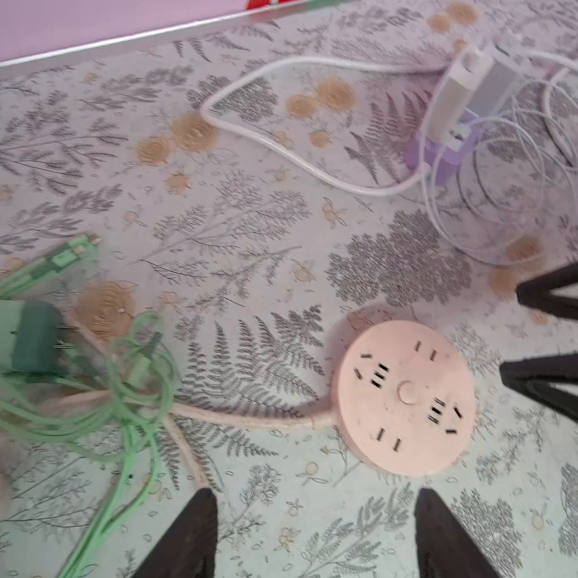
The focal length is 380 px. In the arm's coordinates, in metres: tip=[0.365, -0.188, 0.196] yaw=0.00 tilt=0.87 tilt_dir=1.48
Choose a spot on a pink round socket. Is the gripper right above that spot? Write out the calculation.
Pink round socket: pixel (404, 379)
Where the gripper would land: (287, 479)
Error right in the picture ≈ 0.079 m
Error up in the picture ≈ 0.060 m
Picture right, in the arm's axes = (cos(yaw), sin(yaw)) = (cos(0.00), sin(0.00)) = (1.000, 0.000)
Picture up, in the arm's axes = (-sin(yaw), cos(yaw)) = (0.000, 1.000)
Move = error right · picture right + error up · picture up = 0.079 · (1.000, 0.000) + 0.060 · (0.000, 1.000) = (0.079, 0.060) m
Target = tip + move = (0.365, -0.188) + (0.079, 0.060) = (0.444, -0.128) m
Distance to move = √(0.079² + 0.060²) = 0.099 m
Lined up (within 0.02 m)? 0.099 ≥ 0.02, so no
